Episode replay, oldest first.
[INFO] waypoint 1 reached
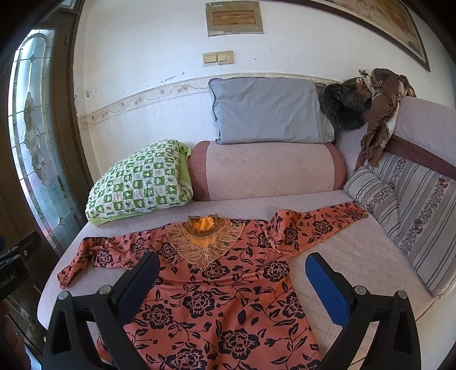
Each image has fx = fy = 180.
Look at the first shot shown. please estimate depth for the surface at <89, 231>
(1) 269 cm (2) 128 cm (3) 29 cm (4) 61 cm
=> 4
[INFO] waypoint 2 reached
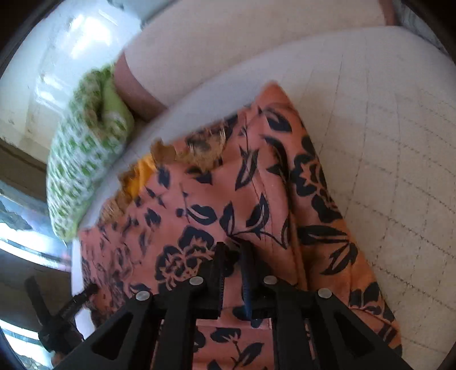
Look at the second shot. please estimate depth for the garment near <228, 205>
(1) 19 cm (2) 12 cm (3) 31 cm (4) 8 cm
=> 2
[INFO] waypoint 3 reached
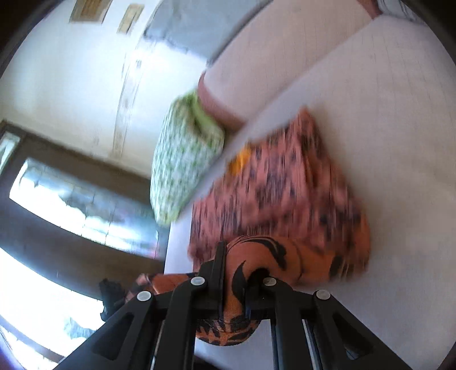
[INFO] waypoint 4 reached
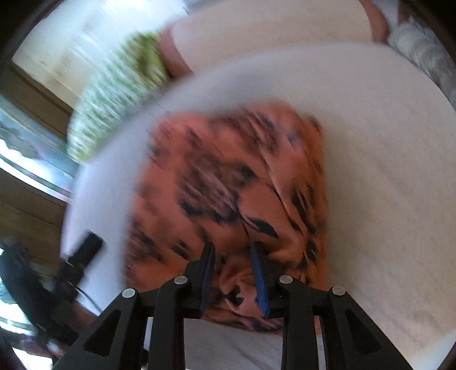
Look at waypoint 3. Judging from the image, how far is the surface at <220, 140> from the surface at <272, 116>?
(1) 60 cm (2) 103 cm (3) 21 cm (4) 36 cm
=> 3
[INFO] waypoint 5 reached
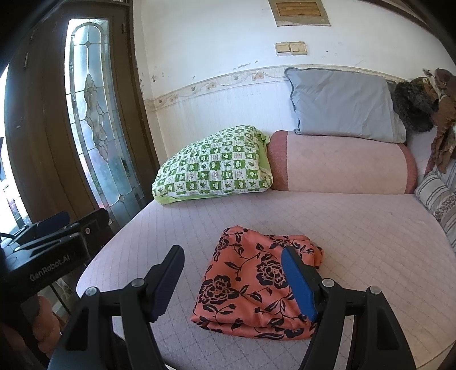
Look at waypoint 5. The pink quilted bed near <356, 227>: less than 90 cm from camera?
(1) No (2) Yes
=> 2
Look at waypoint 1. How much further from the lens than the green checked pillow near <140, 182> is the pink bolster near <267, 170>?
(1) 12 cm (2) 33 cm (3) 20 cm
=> 1
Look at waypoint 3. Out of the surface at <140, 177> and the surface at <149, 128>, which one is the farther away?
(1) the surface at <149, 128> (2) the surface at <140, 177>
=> 2
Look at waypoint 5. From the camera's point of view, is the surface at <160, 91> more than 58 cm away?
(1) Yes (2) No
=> 1
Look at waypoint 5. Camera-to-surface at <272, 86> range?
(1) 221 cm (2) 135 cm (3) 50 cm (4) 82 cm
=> 4
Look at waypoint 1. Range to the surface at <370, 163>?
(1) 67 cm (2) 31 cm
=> 1
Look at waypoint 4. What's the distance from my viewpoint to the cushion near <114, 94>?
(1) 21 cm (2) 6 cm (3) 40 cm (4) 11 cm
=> 3
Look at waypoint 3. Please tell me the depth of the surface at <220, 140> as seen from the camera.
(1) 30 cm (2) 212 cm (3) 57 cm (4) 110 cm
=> 3
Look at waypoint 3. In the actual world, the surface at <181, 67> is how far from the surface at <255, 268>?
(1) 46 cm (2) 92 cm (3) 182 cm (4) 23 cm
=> 2
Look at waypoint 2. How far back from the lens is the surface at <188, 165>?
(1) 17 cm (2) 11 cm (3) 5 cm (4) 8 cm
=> 1
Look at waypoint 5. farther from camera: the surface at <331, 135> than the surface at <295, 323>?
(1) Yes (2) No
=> 1
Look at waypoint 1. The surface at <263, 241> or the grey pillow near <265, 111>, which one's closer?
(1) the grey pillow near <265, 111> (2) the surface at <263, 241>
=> 2
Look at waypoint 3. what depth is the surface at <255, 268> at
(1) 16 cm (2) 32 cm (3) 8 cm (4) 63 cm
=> 3
